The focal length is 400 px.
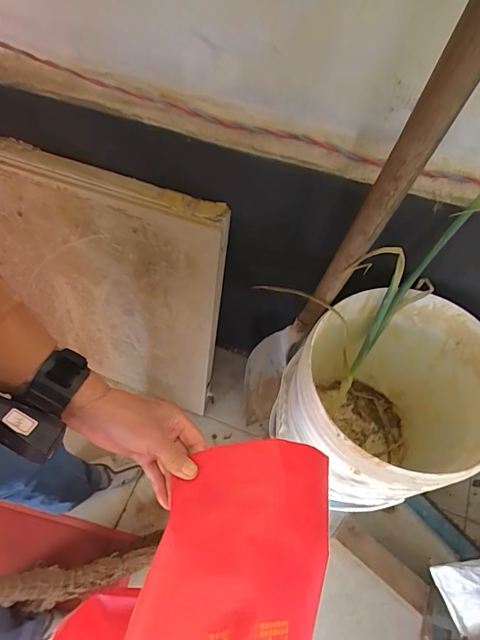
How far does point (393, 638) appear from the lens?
88.8cm

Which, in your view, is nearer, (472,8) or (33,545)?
(472,8)

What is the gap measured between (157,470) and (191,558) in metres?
0.096

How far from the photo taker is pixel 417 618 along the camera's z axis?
0.891 m

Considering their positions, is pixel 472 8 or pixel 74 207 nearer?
pixel 472 8

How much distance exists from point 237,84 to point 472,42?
445mm

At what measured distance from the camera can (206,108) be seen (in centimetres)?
66.1

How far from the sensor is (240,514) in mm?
324

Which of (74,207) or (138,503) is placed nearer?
(74,207)

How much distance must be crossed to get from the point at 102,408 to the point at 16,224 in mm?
726

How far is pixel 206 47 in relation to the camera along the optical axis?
2.008 ft

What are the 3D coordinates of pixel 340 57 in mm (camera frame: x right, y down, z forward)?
(135, -357, 568)

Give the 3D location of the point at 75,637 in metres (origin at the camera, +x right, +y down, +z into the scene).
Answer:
(-0.156, 0.302, 0.364)

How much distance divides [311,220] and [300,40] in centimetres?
25.1

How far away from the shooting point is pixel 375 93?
567mm

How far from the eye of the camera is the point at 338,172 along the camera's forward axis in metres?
0.615

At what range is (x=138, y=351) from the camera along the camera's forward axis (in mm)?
1013

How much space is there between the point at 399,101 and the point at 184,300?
50.2 centimetres

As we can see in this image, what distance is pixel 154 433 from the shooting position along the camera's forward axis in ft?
1.152

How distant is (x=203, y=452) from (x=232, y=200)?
19.25 inches

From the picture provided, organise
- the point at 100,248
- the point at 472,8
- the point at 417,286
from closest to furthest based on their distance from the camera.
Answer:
the point at 472,8
the point at 417,286
the point at 100,248

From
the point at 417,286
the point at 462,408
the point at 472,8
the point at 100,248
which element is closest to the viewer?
the point at 472,8

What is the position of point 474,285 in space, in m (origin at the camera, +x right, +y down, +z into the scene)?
(0.386, -0.056, 0.685)
